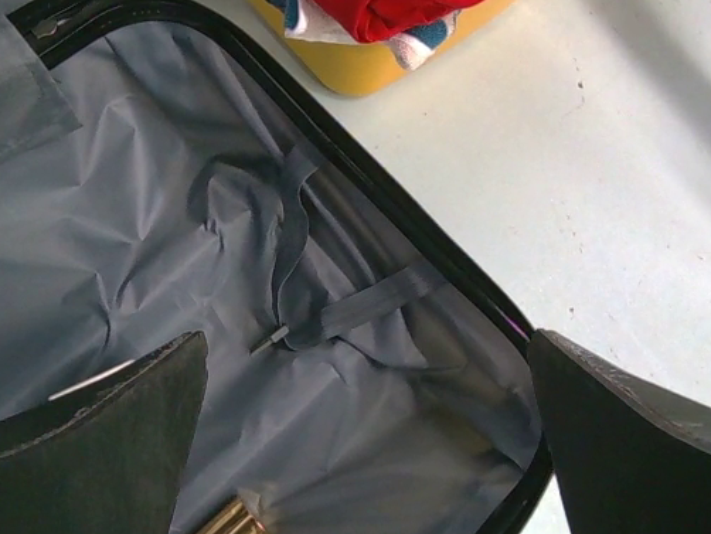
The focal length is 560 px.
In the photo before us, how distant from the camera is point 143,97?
423 mm

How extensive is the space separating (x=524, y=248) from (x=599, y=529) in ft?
1.311

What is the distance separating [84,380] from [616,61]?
0.565 m

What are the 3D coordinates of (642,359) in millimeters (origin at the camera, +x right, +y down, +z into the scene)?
(247, 79, 466)

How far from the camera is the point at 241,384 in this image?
40.8cm

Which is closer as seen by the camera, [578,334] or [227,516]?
[227,516]

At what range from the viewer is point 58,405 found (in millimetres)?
94

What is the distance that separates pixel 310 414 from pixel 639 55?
1.599 feet

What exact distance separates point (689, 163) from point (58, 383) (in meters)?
0.581

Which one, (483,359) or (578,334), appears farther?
(578,334)

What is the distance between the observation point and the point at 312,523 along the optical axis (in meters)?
0.375

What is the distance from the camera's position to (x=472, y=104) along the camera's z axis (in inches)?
20.37

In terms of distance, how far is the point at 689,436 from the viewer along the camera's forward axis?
0.077m

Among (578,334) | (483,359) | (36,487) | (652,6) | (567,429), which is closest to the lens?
(36,487)

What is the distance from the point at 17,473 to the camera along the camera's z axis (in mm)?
75

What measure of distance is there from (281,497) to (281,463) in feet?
0.078

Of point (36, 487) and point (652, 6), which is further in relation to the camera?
point (652, 6)

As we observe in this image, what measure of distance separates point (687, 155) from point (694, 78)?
94 millimetres

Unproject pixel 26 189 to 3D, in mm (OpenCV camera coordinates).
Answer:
(-238, -56, 404)

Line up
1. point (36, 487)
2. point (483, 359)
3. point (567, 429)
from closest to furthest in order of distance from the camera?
point (36, 487)
point (567, 429)
point (483, 359)

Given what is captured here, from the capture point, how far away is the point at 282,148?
0.388m

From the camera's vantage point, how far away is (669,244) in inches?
19.76

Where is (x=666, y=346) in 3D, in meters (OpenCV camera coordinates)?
(0.272, 0.069, 0.472)
